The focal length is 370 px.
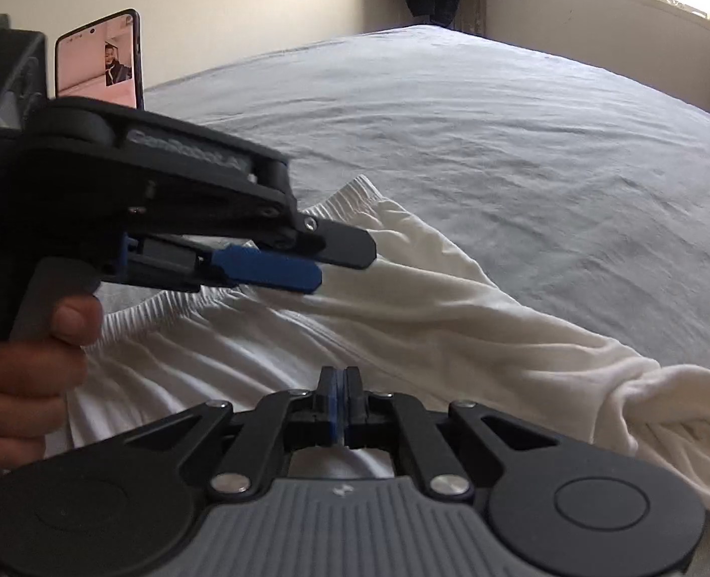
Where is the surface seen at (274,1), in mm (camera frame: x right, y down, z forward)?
(-384, -1421, 1420)

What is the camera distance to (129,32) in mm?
182

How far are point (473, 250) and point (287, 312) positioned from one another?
0.125 meters

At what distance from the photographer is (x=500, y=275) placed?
8.32 inches

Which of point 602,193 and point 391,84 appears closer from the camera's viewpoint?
point 602,193

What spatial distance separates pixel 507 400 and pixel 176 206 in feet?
0.451

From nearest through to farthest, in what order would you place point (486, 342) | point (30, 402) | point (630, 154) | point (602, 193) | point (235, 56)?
point (30, 402) → point (486, 342) → point (602, 193) → point (630, 154) → point (235, 56)

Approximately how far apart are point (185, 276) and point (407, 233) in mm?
118

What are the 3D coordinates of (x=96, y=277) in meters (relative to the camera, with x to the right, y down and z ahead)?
(-0.092, -0.004, 0.110)

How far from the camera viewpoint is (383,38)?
3.807 ft

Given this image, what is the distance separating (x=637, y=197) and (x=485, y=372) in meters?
0.286

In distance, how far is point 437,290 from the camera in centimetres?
16.1

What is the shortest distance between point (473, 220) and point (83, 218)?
23.7 cm

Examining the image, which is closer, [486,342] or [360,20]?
[486,342]

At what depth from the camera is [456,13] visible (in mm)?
1891

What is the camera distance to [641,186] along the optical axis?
0.297m

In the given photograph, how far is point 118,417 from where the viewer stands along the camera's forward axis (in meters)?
0.137

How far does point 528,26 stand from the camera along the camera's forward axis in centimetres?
175.1

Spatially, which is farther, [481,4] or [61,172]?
[481,4]

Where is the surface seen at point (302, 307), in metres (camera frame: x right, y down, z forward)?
(-0.025, 0.009, 0.179)

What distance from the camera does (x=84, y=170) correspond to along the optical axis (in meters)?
0.069

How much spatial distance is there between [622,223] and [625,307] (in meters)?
0.108

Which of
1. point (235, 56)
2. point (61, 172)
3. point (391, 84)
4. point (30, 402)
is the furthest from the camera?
point (235, 56)
